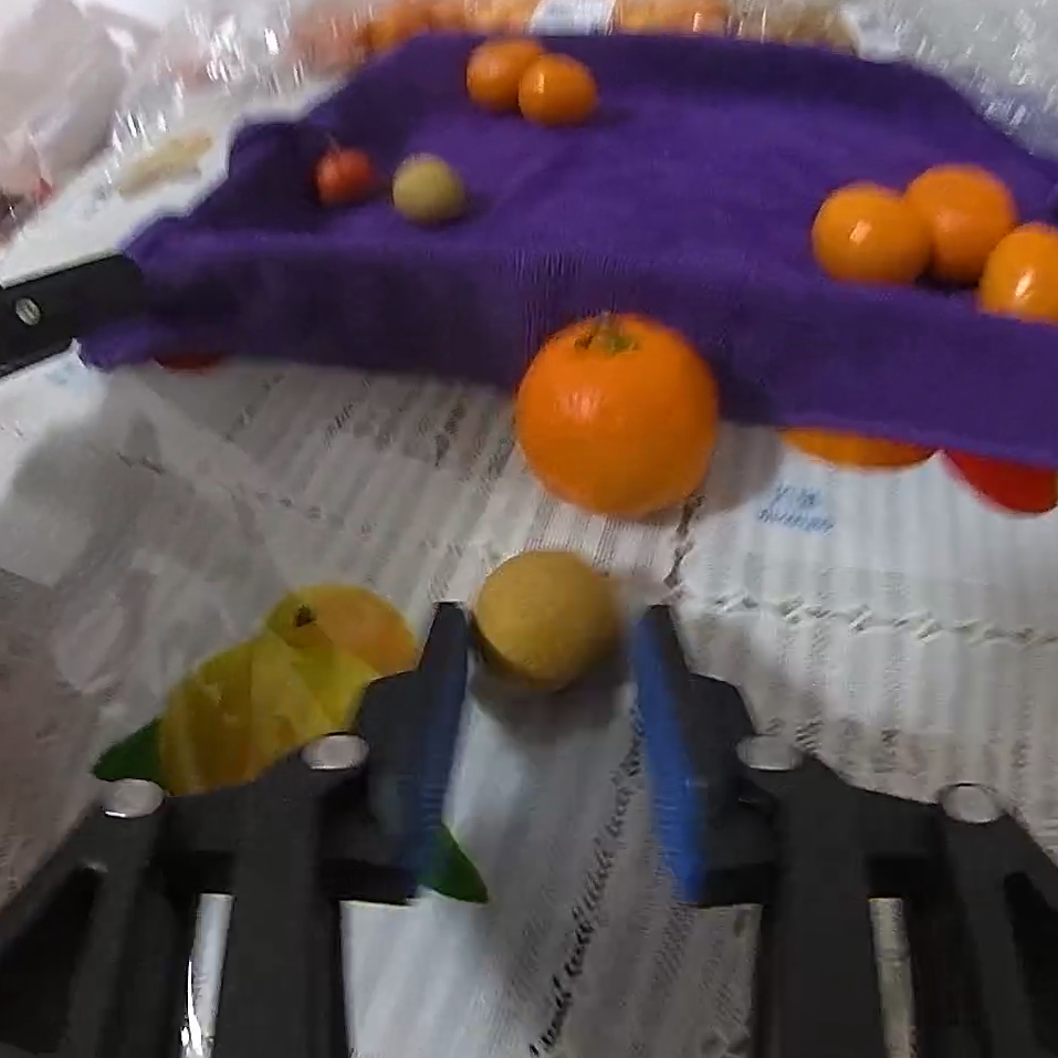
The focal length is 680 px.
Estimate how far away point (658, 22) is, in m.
0.324
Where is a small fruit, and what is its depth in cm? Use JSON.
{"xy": [867, 236], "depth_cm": 16.9}
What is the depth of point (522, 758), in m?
0.116
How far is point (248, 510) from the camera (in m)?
0.159
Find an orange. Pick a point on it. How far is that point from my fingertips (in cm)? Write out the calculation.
Where the fingertips would meet: at (557, 638), depth ~ 12.9 cm
Orange: at (615, 405), depth ~ 13.1 cm
Ahead = object depth - fingertip depth = 13.1 - 12.9 = 0.2 cm
Right of the fingertips ~ 1.1 cm
Down from the fingertips ~ -4.5 cm
Distance = sqrt(ahead**2 + right**2 + down**2) = sqrt(0.2**2 + 1.1**2 + (-4.5)**2) = 4.6 cm
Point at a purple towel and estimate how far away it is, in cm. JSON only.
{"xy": [677, 210], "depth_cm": 22.1}
